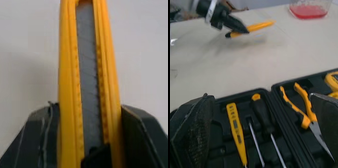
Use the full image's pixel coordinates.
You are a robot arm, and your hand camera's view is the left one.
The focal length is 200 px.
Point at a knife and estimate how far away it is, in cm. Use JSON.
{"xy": [88, 63], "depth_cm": 10.0}
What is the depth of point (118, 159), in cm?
8.0
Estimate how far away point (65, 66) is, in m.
0.10
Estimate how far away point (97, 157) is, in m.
0.08
